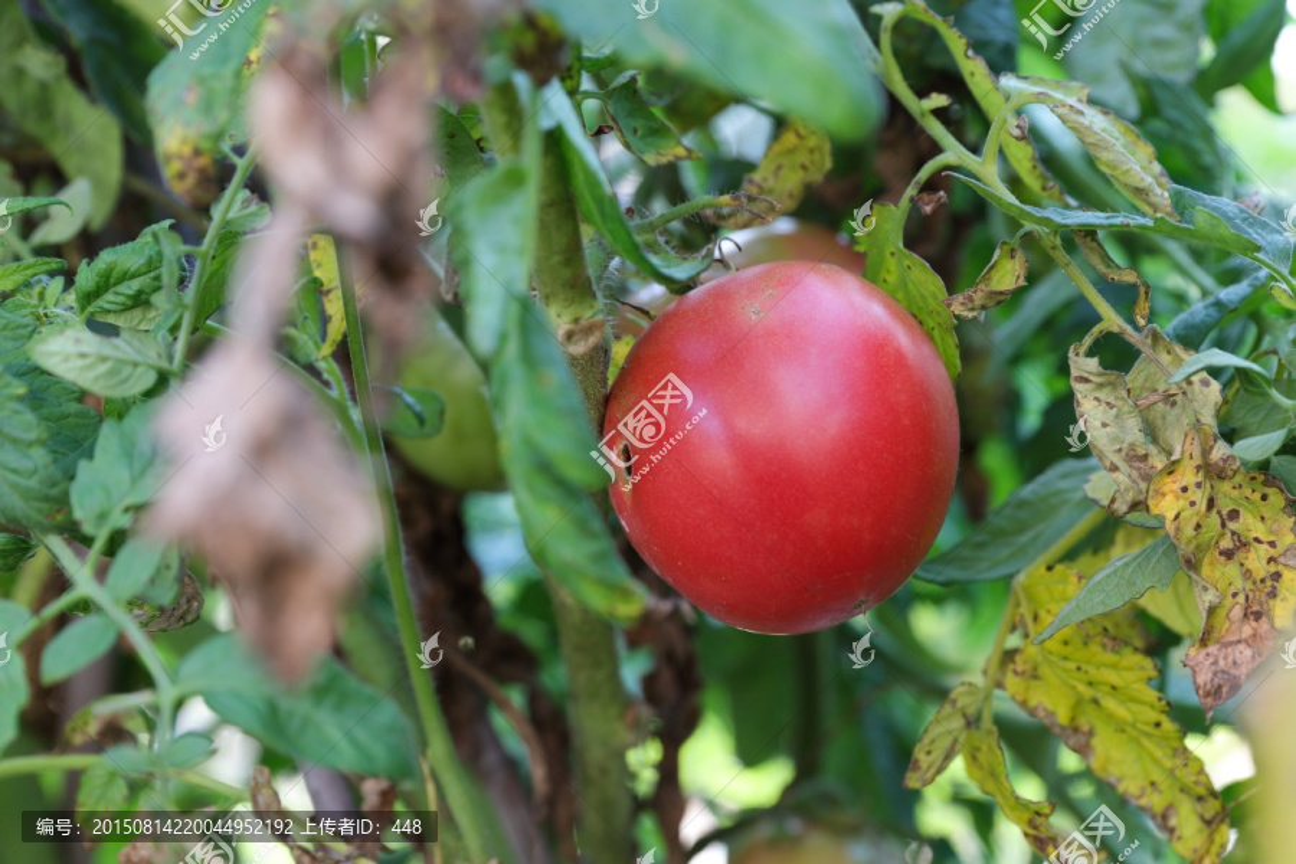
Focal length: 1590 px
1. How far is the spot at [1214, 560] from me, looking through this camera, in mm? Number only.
339
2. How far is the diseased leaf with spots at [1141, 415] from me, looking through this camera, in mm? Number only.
349
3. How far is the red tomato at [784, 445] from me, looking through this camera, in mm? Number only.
334
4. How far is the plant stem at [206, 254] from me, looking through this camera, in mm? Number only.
323
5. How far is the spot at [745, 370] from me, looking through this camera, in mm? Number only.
337
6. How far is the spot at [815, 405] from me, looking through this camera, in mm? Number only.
336
